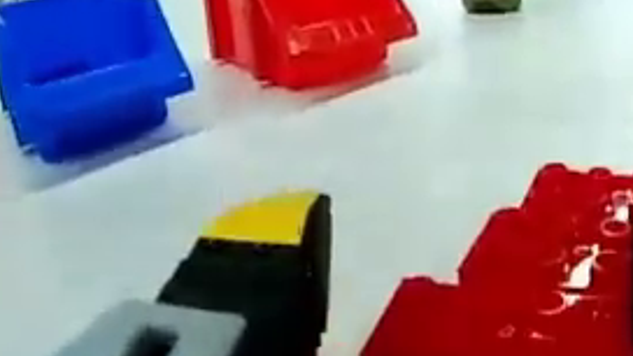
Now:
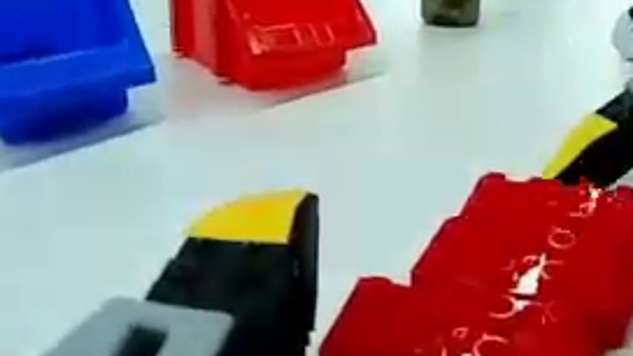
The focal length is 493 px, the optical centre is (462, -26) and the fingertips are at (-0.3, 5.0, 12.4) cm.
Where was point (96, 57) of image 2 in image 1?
[131, 70]
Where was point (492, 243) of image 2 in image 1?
[542, 235]
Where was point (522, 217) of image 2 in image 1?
[575, 207]
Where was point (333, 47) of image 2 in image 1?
[373, 42]
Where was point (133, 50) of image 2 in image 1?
[169, 60]
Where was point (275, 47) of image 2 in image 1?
[314, 46]
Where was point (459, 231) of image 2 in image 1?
[507, 224]
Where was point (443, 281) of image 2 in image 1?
[490, 278]
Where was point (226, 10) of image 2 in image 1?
[262, 13]
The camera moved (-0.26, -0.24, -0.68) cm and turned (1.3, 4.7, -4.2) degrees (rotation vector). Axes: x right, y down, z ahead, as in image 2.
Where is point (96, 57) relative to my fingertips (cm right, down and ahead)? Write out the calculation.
In image 1: (131, 70)
Lens distortion: too large to triangulate
Estimated depth ≈ 21.5 cm
Right of the camera ≈ -20.3 cm
Down from the camera ≈ 4.6 cm
From the fingertips = (right, down, depth) - fingertips = (-20.3, 4.6, 21.5) - (-0.3, 5.0, 12.4) = (-20.0, -0.4, 9.1) cm
Would the fingertips close on that exact spot? no
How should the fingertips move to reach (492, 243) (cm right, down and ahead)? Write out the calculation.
In image 1: (542, 235)
Lens distortion: too large to triangulate
Estimated depth ≈ 13.1 cm
Right of the camera ≈ 0.9 cm
Down from the camera ≈ 8.0 cm
From the fingertips = (right, down, depth) - fingertips = (0.9, 8.0, 13.1) - (-0.3, 5.0, 12.4) = (1.2, 3.0, 0.7) cm
Would the fingertips close on that exact spot? no
